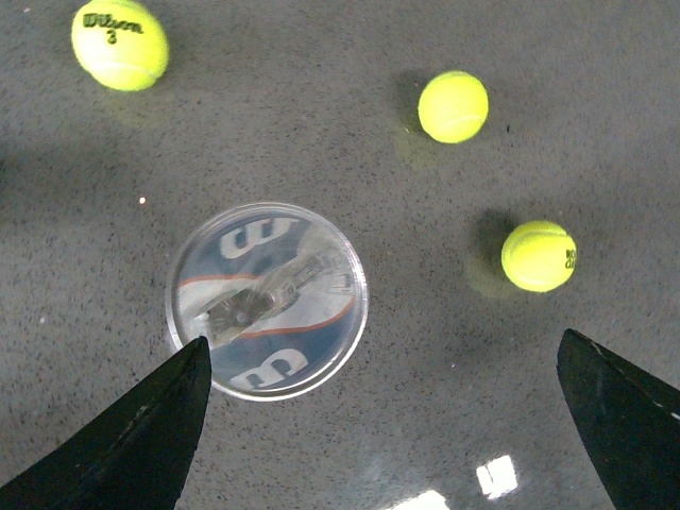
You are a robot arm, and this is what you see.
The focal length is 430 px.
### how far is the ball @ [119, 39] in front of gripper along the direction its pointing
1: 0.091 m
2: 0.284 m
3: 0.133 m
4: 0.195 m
2

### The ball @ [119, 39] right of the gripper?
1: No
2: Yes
1

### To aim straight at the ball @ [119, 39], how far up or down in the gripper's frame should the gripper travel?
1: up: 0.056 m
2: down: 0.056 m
1

